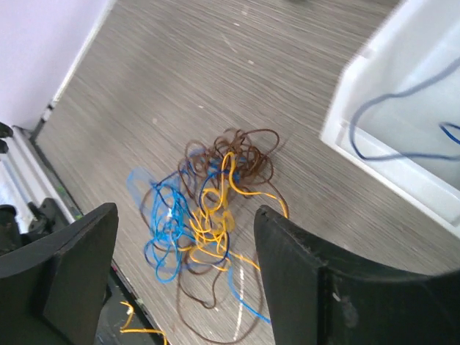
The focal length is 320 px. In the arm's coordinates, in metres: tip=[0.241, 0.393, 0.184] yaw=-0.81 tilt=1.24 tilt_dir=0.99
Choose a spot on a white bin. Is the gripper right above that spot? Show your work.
White bin: at (396, 165)
Spot straight below the gripper: (290, 238)
Offset right in the image ≈ 0.090 m
Offset up in the image ≈ 0.040 m
Image right, in the arm's axes = (cos(yaw), sin(yaw)) = (cos(-0.81), sin(-0.81)) = (0.689, -0.724)
Image up, in the arm's axes = (-sin(yaw), cos(yaw)) = (0.724, 0.689)
Move = offset right × image right + offset up × image up = 0.090 × (0.689, -0.724) + 0.040 × (0.724, 0.689) = (0.091, -0.038) m
Target = tip + move = (0.241, 0.393) + (0.091, -0.038) = (0.332, 0.355) m
Length of the move = √(0.091² + (-0.038)²) = 0.099 m
Lined up (within 0.02 m)? 0.099 ≥ 0.02, so no
